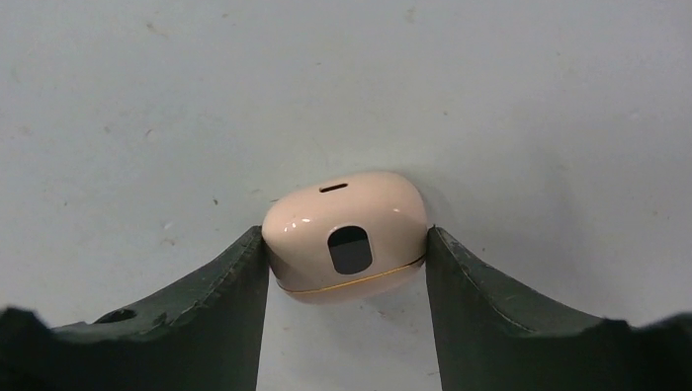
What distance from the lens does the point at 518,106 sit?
14.1 centimetres

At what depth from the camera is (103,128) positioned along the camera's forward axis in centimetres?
12.4

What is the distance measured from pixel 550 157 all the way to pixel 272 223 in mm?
102

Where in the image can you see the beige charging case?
(345,232)

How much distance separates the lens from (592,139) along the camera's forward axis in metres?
0.153

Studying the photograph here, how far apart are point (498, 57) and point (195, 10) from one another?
0.090 m

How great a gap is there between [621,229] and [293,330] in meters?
0.147

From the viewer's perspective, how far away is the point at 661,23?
0.132 m

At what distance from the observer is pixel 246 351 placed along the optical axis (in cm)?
10.8

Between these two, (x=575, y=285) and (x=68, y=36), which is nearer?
(x=68, y=36)

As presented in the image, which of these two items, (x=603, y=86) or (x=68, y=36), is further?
(x=603, y=86)

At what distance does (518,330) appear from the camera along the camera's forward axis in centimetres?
6.6

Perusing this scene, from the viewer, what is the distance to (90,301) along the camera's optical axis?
158 millimetres

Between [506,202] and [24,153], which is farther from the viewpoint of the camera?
[506,202]

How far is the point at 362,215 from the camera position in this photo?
5.05 inches

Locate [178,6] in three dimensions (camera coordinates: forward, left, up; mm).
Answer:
(110, 44, 50)

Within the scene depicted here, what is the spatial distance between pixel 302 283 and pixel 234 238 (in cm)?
3.4

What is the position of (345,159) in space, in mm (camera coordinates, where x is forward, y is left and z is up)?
(142, 0, 12)
